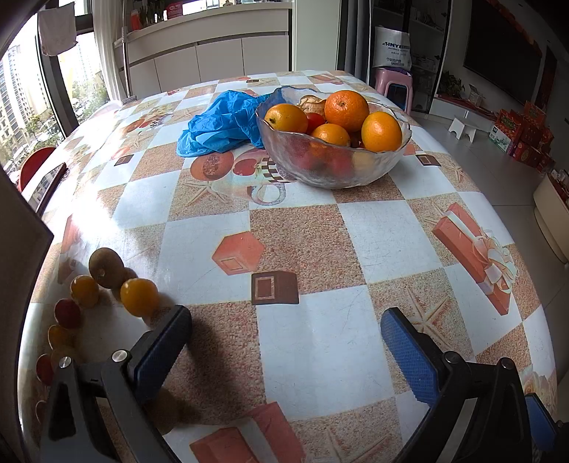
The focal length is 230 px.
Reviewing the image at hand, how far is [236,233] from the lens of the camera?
14.8 centimetres

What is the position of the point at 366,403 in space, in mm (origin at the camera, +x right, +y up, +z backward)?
(40, -83, -82)

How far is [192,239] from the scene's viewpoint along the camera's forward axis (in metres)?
0.145

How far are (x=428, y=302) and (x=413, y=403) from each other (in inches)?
2.43

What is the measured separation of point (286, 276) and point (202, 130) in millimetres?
170

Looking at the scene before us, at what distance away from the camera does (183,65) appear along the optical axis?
1.061 meters

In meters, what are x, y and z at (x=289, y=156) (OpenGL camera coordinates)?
(0.003, 0.051, -0.147)

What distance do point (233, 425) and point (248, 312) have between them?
0.062 meters

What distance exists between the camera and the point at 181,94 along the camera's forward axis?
1.252ft

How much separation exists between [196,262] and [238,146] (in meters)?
0.136

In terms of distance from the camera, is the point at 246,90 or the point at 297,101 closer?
the point at 297,101

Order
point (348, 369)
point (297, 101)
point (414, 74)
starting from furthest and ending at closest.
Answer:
point (414, 74)
point (297, 101)
point (348, 369)

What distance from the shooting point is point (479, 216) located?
15.1 cm

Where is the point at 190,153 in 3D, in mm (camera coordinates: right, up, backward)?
(-96, 81, -209)

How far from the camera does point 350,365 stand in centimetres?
9.6

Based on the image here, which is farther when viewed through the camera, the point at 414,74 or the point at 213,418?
the point at 414,74

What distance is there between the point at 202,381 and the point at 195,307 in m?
0.042

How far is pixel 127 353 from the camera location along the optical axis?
0.199 ft

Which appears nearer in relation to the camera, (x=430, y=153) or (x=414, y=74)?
(x=430, y=153)

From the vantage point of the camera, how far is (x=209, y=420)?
0.077m

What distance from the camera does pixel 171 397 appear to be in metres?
0.082

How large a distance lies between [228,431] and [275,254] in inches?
4.10

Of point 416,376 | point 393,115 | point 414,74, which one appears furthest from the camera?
point 414,74
